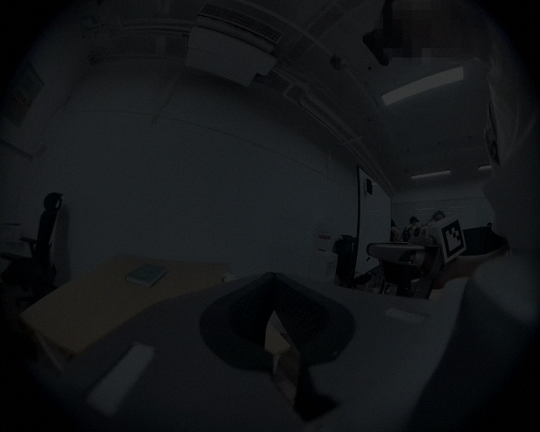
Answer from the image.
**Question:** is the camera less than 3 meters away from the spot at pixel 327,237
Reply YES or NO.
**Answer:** YES

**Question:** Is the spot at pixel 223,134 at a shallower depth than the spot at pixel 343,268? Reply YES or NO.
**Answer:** YES

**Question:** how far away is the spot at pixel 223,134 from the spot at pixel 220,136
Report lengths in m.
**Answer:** about 0.05 meters

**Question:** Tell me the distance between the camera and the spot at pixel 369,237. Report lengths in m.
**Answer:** about 0.91 meters

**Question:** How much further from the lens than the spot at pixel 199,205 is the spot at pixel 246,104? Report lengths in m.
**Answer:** about 0.25 meters

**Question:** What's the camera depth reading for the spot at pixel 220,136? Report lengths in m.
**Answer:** about 1.20 meters

